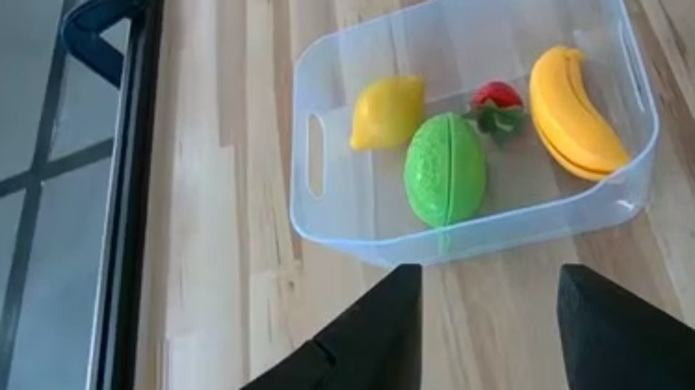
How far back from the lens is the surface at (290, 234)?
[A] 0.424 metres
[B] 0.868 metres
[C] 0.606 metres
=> A
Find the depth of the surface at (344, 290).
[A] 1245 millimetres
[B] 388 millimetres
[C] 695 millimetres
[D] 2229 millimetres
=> B
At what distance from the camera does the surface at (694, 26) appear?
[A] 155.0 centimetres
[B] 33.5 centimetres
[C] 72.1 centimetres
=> B
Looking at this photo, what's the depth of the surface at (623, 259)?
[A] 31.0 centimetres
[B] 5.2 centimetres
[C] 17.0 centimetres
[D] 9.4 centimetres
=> A
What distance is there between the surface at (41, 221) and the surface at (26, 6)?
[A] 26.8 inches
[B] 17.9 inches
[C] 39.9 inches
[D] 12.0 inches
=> C
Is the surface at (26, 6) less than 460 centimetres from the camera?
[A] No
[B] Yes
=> B
